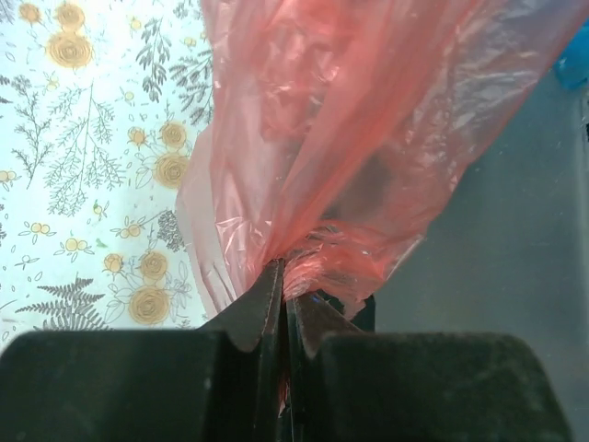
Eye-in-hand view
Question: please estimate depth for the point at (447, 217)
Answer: The depth is 0.493 metres.

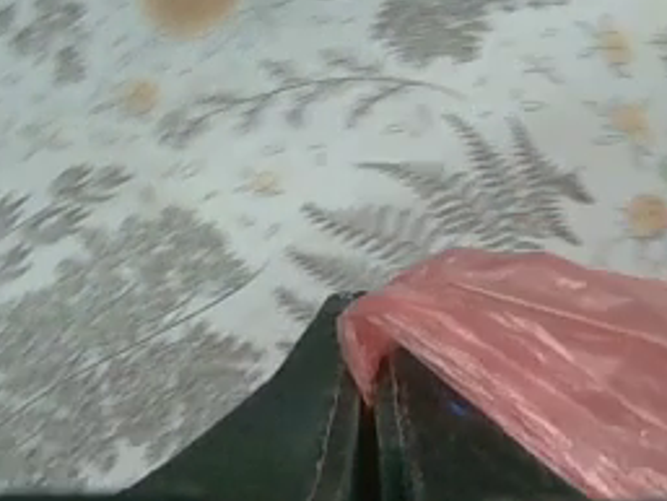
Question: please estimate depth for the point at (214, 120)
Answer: The depth is 0.432 metres.

